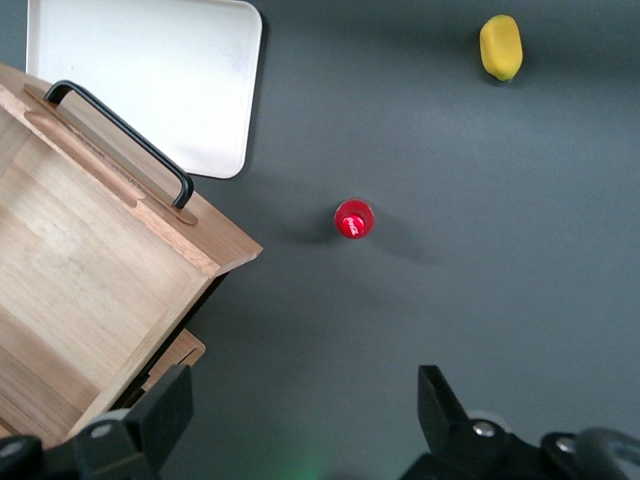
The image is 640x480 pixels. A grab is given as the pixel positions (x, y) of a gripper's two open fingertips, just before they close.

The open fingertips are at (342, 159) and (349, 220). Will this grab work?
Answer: No

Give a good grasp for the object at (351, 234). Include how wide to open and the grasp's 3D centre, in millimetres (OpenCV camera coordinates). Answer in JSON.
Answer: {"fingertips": [[328, 237], [375, 207]], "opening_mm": 67, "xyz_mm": [32, -21, 464]}

